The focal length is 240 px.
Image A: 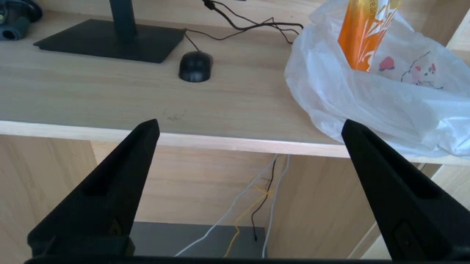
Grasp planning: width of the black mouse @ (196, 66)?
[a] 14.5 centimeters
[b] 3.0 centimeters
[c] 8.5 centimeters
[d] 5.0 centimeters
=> d
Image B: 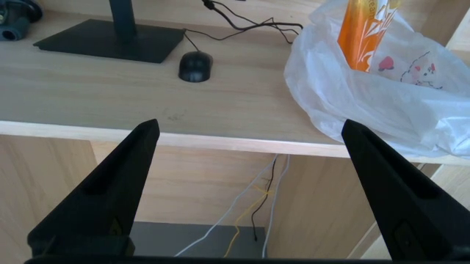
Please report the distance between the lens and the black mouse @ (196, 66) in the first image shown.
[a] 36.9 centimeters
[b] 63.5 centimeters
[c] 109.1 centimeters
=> a
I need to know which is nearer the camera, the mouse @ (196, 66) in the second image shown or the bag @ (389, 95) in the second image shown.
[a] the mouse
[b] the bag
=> b
